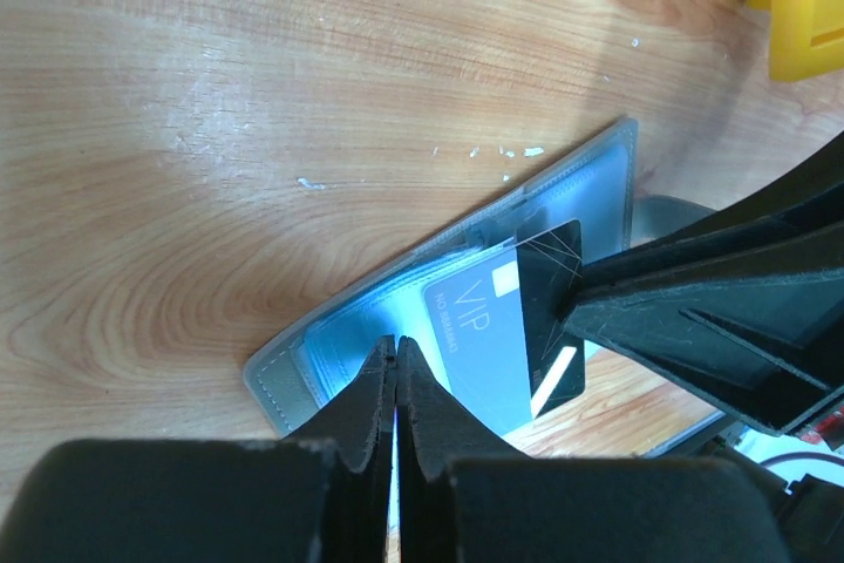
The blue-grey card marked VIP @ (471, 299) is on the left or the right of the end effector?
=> right
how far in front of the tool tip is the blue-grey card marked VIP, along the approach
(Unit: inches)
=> 0.6 inches
